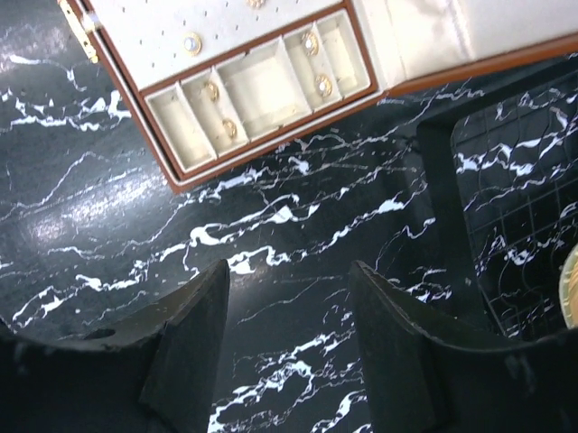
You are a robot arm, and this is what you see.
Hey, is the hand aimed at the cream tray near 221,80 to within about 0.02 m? no
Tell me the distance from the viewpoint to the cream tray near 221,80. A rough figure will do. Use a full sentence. From the lens, the cream tray near 221,80 is about 0.23 m away.
